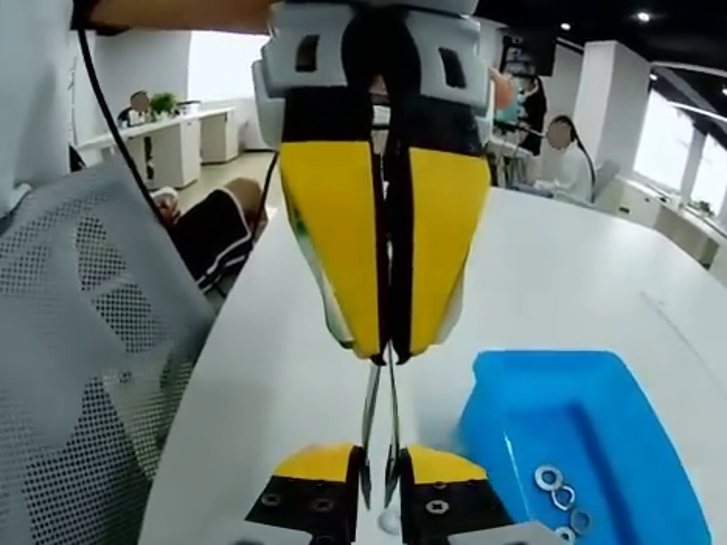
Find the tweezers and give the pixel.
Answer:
(395,413)

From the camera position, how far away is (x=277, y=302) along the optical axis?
0.286 m

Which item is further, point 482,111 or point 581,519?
point 581,519

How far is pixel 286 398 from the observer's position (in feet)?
0.651

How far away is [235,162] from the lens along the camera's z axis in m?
3.904

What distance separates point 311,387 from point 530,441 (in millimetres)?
152

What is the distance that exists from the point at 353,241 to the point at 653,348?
1.327 feet

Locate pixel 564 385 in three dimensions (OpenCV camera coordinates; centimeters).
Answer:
(14.2, 7.8, 19.0)

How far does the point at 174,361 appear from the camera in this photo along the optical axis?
228 millimetres

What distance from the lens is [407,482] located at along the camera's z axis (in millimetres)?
75

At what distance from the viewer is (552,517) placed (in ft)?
0.407

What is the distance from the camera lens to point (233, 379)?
0.675 ft

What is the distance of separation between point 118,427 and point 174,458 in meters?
0.062

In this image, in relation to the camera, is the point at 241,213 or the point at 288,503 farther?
the point at 241,213

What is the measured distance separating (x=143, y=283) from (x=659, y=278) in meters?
0.773

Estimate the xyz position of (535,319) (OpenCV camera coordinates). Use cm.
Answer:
(17.3, 4.5, 29.8)

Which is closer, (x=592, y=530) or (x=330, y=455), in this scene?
(x=330, y=455)

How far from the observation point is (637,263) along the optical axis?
0.491 meters
